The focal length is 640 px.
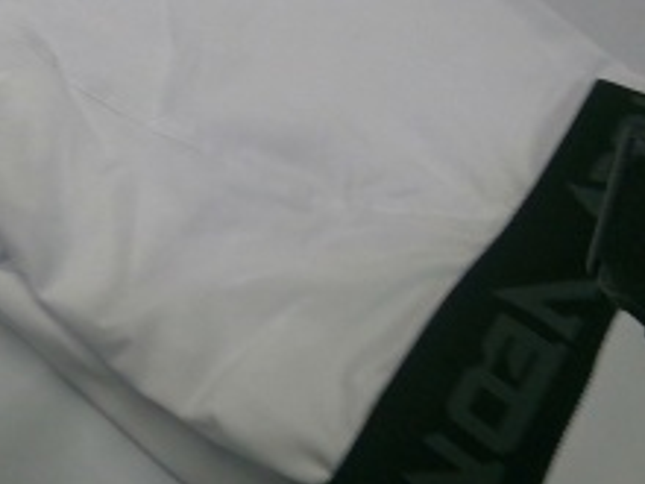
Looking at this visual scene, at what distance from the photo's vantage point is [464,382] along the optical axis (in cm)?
14.1

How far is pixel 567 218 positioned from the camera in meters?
0.175

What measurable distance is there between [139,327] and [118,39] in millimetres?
93

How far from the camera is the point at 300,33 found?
0.205m

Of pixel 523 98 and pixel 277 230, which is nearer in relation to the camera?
pixel 277 230

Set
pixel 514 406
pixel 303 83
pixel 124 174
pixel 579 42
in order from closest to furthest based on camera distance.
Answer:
pixel 514 406, pixel 124 174, pixel 303 83, pixel 579 42

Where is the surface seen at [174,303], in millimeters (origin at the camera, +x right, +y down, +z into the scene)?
(-36, 15, 150)

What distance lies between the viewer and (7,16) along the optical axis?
16.6cm

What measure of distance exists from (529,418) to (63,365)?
4.02 inches

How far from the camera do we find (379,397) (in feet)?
0.442

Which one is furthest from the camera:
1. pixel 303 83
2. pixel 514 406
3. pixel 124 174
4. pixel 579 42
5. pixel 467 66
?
pixel 579 42

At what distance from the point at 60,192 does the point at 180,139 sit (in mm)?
40

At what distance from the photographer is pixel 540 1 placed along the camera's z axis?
0.247m

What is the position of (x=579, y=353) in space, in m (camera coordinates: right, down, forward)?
(0.056, 0.024, 0.151)

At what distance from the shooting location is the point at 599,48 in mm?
245

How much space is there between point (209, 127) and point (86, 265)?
5.9cm

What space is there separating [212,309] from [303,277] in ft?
0.093

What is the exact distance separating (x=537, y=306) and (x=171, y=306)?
8.5 cm

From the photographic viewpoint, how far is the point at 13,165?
14.3 cm

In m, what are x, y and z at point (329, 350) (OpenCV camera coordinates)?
(0.001, 0.027, 0.162)

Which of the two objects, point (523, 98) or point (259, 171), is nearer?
point (259, 171)

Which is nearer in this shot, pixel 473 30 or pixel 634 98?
pixel 634 98

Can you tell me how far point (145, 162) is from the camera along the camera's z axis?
168 mm
